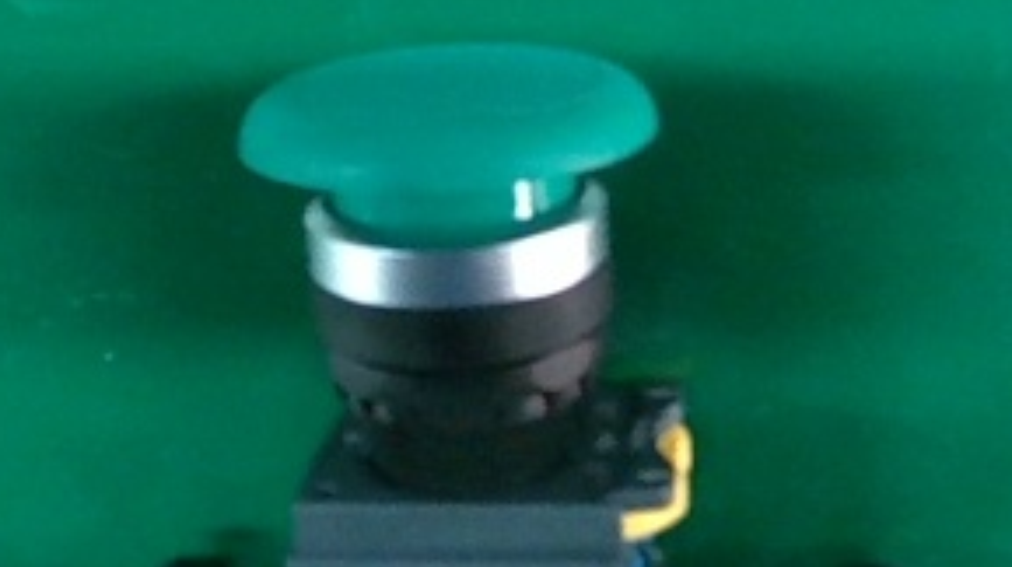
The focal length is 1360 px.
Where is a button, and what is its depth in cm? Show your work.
Pixel: (449, 127)
Edge pixels: (239, 141), (653, 141)
Size in pixels = 653 - 239 = 414 px
Actual size: about 4.1 cm
Distance = focal length * actual size / size in pixels = 1360 * 4.1 / 414 = 13.5 cm
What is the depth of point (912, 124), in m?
0.14
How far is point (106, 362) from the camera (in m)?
0.15
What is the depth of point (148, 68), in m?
0.15
